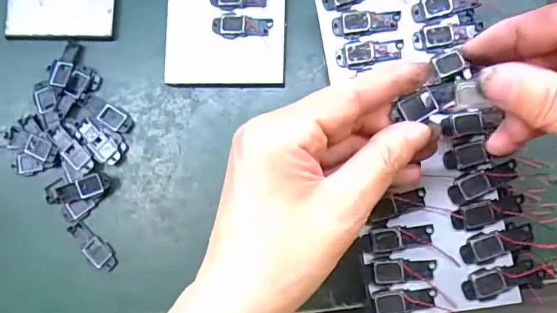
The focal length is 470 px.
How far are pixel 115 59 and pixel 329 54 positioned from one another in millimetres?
154

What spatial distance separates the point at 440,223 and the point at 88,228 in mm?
228

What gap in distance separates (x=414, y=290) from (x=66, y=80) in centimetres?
26.7

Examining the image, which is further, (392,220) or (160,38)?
(160,38)

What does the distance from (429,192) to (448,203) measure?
1.2 cm

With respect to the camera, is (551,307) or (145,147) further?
(551,307)

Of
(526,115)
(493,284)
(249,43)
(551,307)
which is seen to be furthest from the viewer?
(551,307)

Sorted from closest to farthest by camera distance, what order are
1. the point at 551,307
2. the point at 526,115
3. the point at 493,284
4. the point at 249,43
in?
the point at 526,115
the point at 493,284
the point at 249,43
the point at 551,307

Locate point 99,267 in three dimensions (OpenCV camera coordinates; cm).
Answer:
(-12.0, 7.5, 31.7)

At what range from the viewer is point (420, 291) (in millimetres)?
265

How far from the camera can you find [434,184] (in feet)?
0.89

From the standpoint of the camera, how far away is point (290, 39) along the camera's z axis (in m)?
0.32

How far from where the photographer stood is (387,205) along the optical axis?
0.888ft

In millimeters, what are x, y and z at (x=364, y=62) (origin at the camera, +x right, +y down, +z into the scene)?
(52, -56, 281)

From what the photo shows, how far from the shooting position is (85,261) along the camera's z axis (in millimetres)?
318

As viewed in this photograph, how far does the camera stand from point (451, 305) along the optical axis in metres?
0.26

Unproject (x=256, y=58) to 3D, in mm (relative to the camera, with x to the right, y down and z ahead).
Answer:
(-15, -66, 314)

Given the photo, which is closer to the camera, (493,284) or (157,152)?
(493,284)

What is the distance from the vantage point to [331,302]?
29.8 cm

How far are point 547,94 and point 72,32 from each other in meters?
0.30

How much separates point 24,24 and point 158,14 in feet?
0.32

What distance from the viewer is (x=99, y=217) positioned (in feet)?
1.06

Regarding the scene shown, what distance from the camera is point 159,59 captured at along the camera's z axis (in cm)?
33.0
